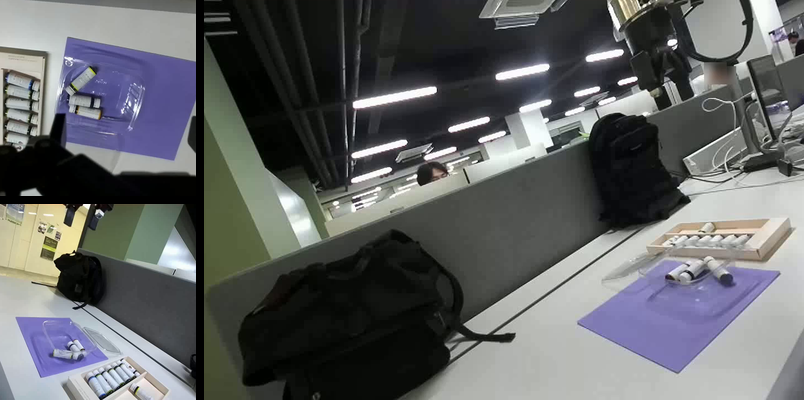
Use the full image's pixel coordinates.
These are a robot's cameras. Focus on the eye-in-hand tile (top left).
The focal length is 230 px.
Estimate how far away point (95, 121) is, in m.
0.574
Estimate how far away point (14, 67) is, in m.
0.511
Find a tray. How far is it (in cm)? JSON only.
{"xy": [3, 58], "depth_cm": 50.3}
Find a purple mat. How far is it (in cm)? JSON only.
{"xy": [169, 86], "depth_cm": 55.0}
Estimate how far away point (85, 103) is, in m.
0.537
